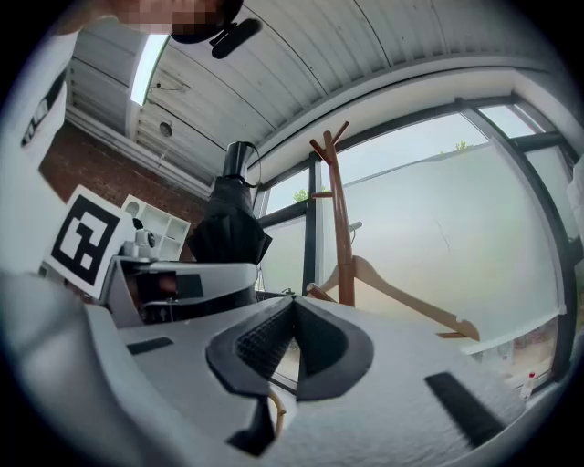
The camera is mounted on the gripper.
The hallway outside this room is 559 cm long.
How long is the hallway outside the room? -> 559 cm
What distance separates pixel x=211, y=187 from the camera? Round it. Answer in a sentence. -> The depth is 2.1 meters.
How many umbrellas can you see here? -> Just one
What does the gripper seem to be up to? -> It seems to be handling things around a wooden coat stand.
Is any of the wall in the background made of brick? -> Yes, it is
